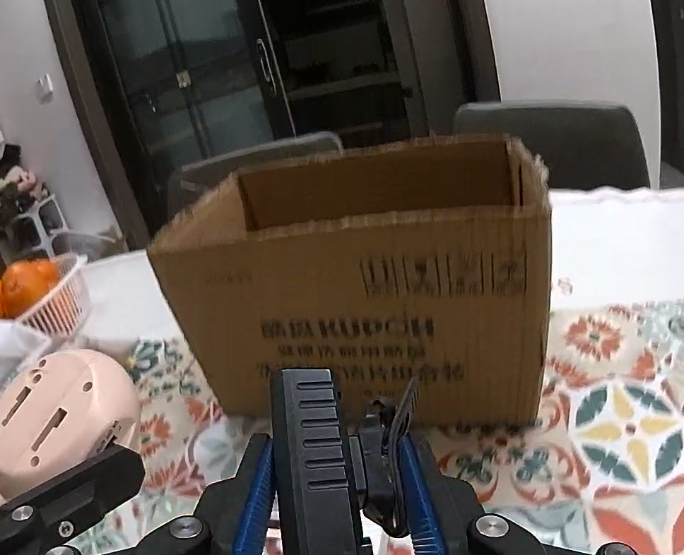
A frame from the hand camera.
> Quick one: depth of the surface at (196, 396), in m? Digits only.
0.352
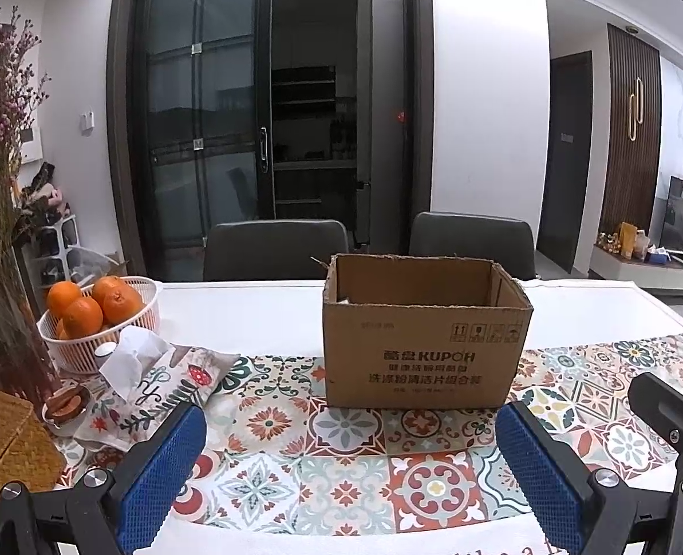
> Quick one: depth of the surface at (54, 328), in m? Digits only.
0.498
